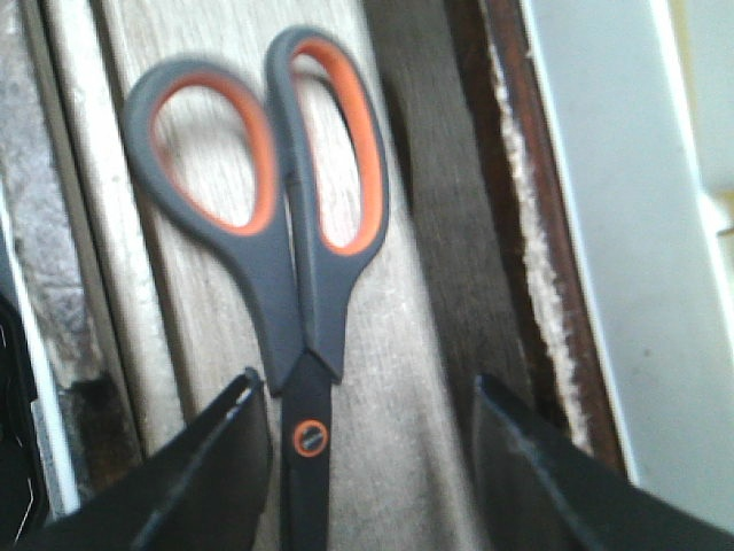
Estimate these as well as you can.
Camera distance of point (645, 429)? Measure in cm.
11 cm
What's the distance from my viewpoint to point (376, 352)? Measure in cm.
18 cm
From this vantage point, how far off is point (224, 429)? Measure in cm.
9 cm
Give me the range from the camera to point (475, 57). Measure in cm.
12 cm
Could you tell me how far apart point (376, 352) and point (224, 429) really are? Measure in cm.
9 cm
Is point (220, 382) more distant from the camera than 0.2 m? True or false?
false
